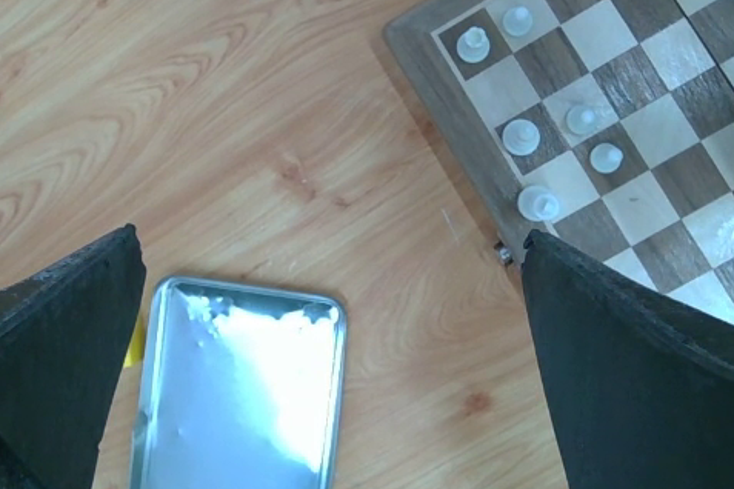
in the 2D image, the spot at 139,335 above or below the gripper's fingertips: Below
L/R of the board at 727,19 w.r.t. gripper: Right
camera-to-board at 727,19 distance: 0.353 m
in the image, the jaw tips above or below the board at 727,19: Below
